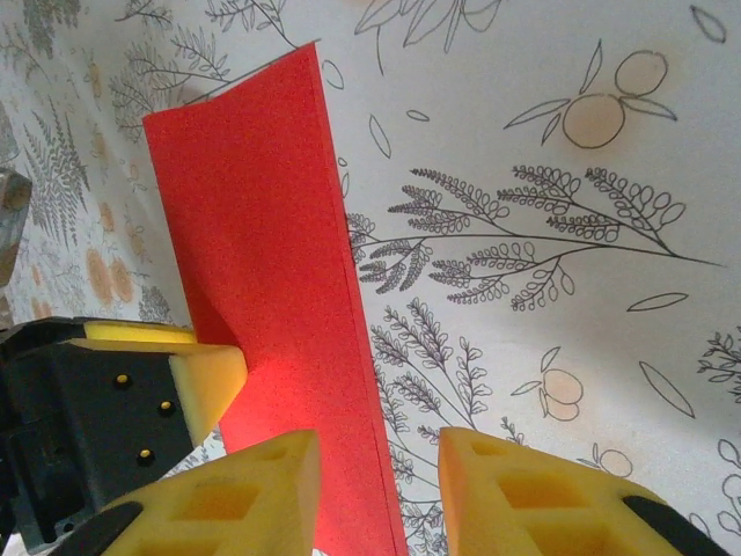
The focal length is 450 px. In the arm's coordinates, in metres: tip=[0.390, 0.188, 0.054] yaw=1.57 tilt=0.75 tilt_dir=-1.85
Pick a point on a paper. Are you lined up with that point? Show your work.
Paper: pixel (266, 266)
Where the gripper would land if it went straight down: (478, 378)
Error right in the image ≈ -0.088 m
Error up in the image ≈ 0.020 m
Image right, in the arm's axes = (cos(yaw), sin(yaw)) = (cos(1.57), sin(1.57)) = (0.001, 1.000)
Image up, in the arm's axes = (-sin(yaw), cos(yaw)) = (-1.000, 0.001)
Move = error right × image right + error up × image up = -0.088 × (0.001, 1.000) + 0.020 × (-1.000, 0.001) = (-0.020, -0.088) m
Target = tip + move = (0.390, 0.188) + (-0.020, -0.088) = (0.370, 0.100) m
Distance to move = √((-0.020)² + (-0.088)²) = 0.090 m
Lined up (within 0.02 m)? 0.090 ≥ 0.02, so no
